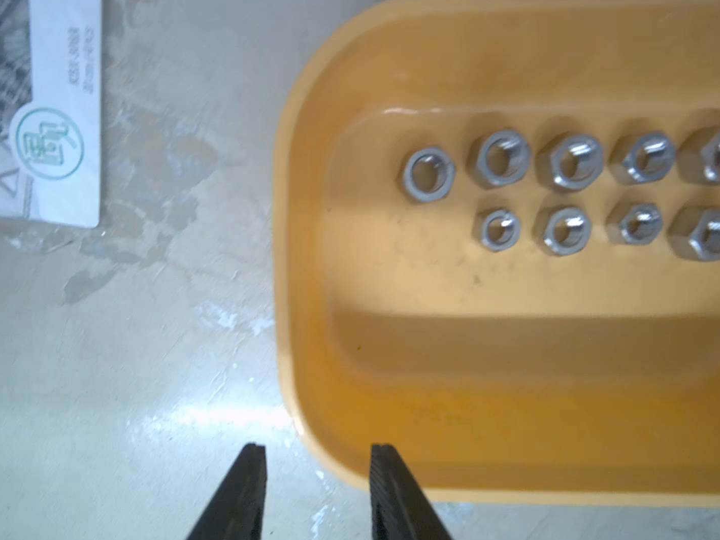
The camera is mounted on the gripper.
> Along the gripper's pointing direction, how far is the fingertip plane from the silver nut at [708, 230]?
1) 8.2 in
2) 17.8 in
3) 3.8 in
3
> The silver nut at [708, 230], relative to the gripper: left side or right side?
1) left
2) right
2
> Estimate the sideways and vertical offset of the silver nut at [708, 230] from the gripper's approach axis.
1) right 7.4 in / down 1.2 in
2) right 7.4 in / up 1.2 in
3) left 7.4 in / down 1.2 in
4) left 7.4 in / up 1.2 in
2
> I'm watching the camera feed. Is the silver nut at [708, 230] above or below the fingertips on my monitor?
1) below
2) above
2
